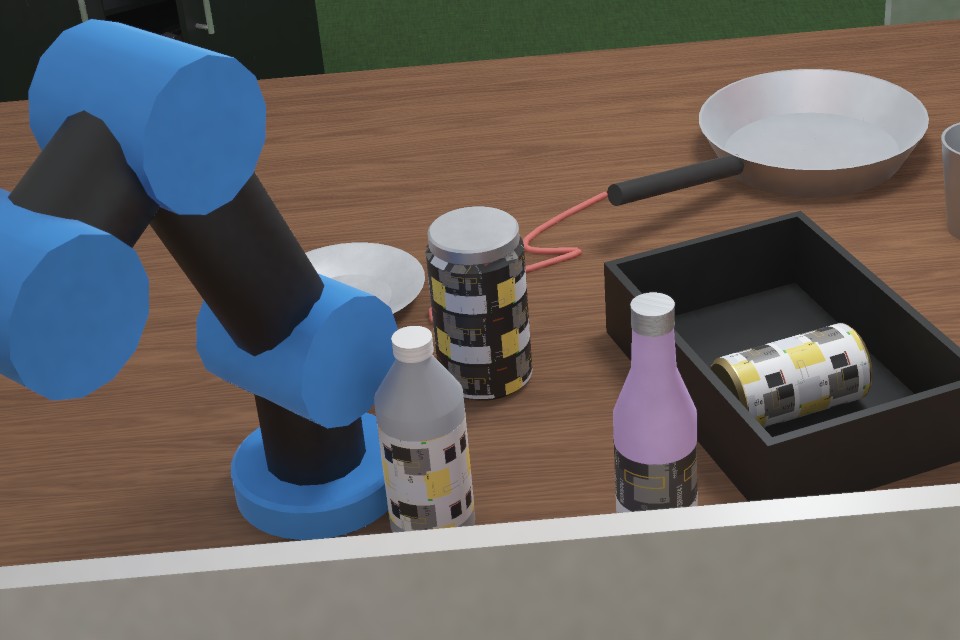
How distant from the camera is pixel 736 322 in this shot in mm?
1524

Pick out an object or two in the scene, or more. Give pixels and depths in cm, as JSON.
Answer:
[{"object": "jar", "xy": [480, 301], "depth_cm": 139.3}, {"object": "can", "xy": [798, 374], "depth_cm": 135.5}]

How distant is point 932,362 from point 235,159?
2.025 feet

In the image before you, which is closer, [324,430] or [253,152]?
[253,152]

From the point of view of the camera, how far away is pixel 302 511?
129.5 centimetres

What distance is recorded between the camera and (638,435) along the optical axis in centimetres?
116.9

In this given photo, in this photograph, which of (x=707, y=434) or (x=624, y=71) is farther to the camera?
(x=624, y=71)

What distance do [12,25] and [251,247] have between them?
1.976 m

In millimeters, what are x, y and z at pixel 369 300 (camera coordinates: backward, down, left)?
(-1252, -15, 83)

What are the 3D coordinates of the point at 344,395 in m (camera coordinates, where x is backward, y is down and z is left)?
(-1.263, 0.057, 0.103)

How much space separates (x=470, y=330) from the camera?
140.9cm

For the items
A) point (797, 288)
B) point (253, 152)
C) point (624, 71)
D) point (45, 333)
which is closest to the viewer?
point (45, 333)

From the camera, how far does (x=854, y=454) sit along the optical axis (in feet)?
4.233

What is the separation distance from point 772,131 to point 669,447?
750 millimetres

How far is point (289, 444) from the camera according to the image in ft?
4.256

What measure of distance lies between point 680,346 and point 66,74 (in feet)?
1.820

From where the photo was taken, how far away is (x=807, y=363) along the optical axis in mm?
1359

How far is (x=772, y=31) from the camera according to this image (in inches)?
142.31
